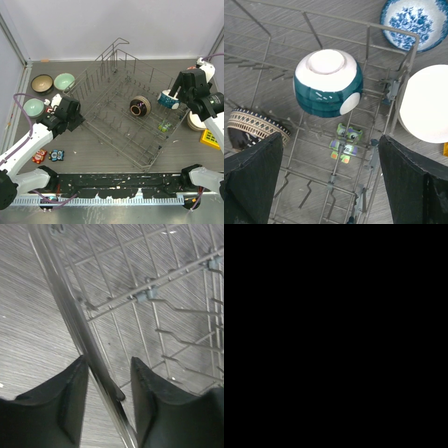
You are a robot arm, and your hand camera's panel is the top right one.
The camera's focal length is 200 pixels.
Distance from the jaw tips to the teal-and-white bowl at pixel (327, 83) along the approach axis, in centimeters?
12.7 cm.
